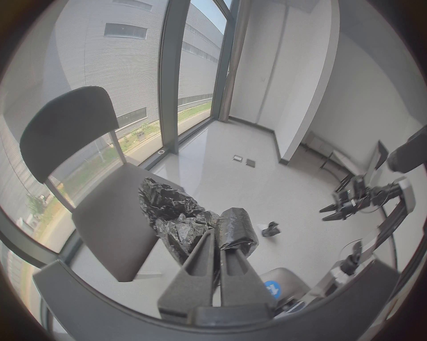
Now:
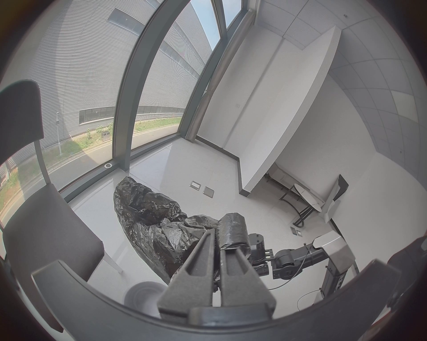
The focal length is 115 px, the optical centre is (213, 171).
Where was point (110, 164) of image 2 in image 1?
[162, 151]
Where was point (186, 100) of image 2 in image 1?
[212, 85]
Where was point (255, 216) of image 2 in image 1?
[296, 183]
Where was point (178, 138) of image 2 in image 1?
[213, 121]
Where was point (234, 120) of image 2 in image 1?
[262, 94]
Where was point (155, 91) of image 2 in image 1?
[185, 83]
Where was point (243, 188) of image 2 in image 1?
[281, 157]
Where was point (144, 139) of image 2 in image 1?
[184, 126]
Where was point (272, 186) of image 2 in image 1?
[312, 156]
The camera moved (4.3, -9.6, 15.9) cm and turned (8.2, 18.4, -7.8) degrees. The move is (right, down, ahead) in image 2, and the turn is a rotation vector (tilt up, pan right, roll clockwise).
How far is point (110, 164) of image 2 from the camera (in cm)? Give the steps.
Same point in image 1: (162, 151)
Lens distortion: too large to triangulate
Depth ≈ 82.4 cm
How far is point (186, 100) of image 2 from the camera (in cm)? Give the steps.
Same point in image 1: (212, 85)
Lens distortion: too large to triangulate
Depth ≈ 181.8 cm
